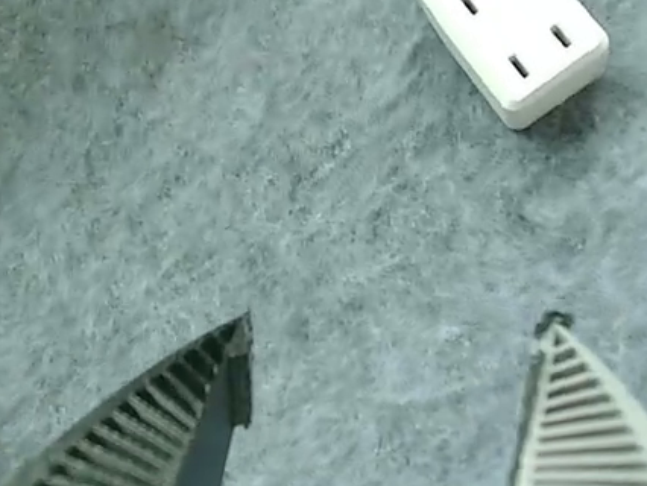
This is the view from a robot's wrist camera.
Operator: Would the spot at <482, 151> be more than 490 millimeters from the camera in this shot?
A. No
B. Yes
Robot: A. No
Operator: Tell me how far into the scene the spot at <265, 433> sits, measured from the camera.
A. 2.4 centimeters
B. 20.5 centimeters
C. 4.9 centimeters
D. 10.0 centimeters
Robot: B. 20.5 centimeters
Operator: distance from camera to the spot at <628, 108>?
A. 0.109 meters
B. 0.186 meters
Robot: B. 0.186 meters
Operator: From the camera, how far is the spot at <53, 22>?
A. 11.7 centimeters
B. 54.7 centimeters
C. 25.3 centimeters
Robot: C. 25.3 centimeters
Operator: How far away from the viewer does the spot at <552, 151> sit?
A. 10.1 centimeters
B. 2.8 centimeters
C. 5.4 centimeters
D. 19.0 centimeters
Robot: D. 19.0 centimeters
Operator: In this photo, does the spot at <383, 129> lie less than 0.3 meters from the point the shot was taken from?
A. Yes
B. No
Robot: A. Yes
